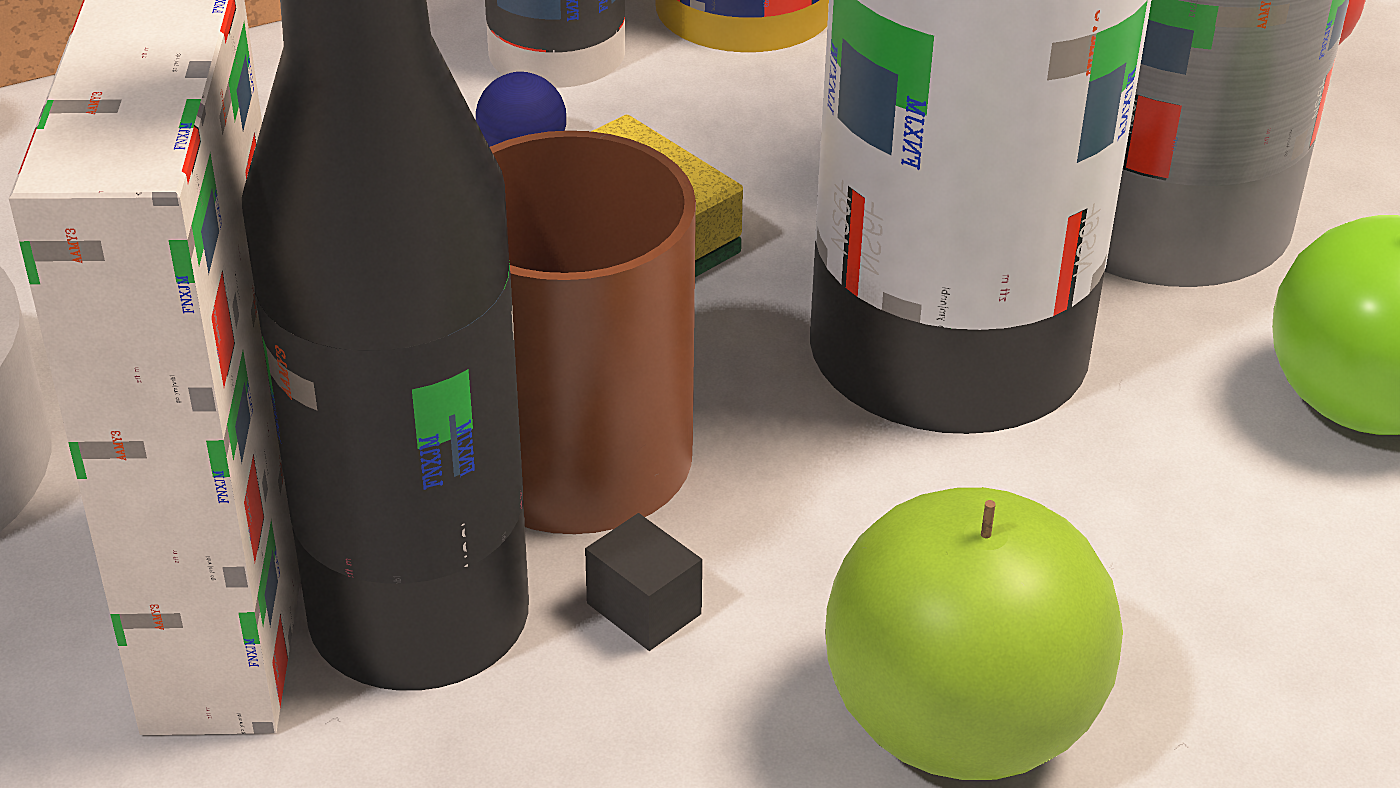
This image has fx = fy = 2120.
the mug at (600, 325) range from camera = 55 cm
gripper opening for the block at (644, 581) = 3 cm
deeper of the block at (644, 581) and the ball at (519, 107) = the ball
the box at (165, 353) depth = 46 cm
